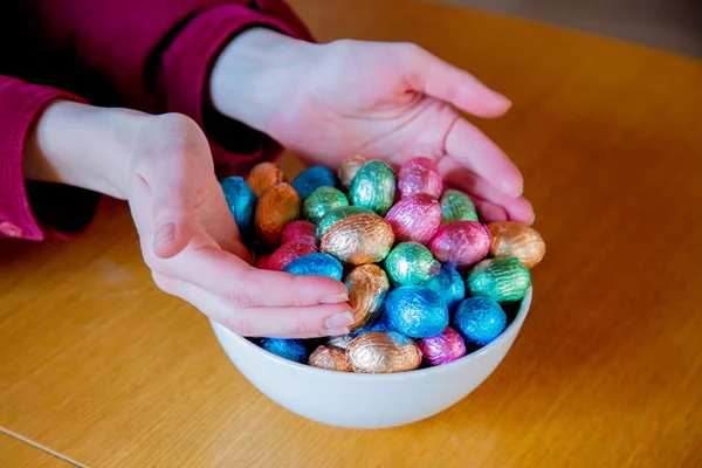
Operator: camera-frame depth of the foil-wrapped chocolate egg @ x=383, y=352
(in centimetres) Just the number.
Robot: 48
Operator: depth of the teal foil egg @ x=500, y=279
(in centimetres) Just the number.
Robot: 52
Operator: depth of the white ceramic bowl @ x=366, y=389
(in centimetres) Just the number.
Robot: 47
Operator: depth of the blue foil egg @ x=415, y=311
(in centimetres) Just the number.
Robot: 50
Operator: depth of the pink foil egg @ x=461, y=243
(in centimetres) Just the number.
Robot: 54
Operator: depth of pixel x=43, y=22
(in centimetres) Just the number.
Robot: 68
